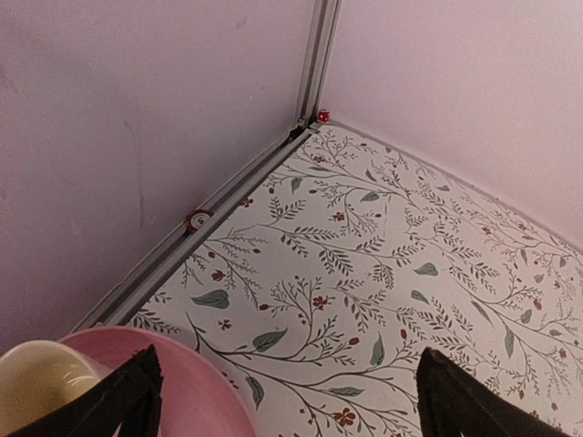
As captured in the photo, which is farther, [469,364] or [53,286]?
[469,364]

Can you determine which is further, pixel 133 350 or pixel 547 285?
pixel 547 285

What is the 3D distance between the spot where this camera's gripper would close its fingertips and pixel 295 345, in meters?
0.161

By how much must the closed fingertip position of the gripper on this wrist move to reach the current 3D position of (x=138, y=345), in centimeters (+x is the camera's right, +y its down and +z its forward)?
(-11.3, 4.6, 10.6)

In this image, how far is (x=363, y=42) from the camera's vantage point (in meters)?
0.425

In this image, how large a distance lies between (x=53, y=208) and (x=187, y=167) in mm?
162

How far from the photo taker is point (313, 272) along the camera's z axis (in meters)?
0.298

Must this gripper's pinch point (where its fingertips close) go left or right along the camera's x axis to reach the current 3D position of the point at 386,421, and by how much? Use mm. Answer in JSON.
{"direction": "right", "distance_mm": 79}

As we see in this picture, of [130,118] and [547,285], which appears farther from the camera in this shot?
[547,285]

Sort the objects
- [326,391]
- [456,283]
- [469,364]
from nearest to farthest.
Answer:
1. [326,391]
2. [469,364]
3. [456,283]

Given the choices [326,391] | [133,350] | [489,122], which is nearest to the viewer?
[133,350]

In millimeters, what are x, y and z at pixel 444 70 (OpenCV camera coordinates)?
(232, -213, 388)

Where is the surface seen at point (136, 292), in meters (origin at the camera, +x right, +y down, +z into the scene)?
(-0.148, 0.076, 0.271)

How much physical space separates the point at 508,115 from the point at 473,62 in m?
0.097

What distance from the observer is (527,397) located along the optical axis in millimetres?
214

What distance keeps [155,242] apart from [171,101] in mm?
160

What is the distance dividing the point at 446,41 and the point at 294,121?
0.944 ft

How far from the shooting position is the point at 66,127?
0.175 m

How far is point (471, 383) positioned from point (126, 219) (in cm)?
30.1

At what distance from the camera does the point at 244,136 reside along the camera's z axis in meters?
0.411

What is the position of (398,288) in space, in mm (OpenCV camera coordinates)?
(112, 75, 297)

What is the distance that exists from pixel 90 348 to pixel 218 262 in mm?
143

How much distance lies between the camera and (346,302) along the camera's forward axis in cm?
27.9

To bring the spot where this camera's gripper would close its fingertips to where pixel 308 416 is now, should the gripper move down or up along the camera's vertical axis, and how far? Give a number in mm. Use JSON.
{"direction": "down", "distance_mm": 103}

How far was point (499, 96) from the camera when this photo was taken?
14.33 inches

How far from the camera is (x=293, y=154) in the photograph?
0.427 metres

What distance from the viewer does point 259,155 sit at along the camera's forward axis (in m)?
0.467
